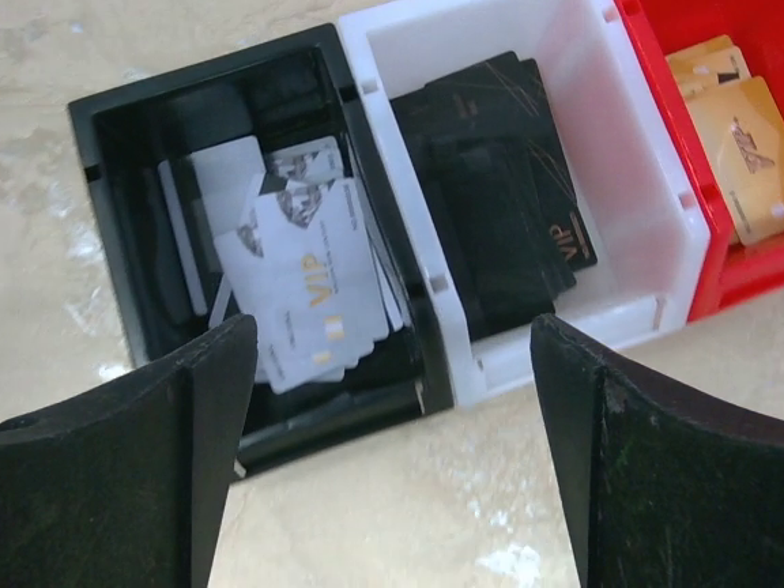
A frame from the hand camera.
What's the sideways correction so the jaws line up with the white bin located at (546, 10), in cm? Tell me briefly. Maybe 7.5 centimeters to the right.
Tell me how far the end effector's fingertips are from the tan-orange card located at (756, 159). In cm, please. Tell me briefly. 26.2 centimeters away.
Report the distance the white bin located at (546, 10) lies ahead of the fingertips along the gripper's heading. In cm, please. Tell me briefly. Estimated 18.1 centimeters.
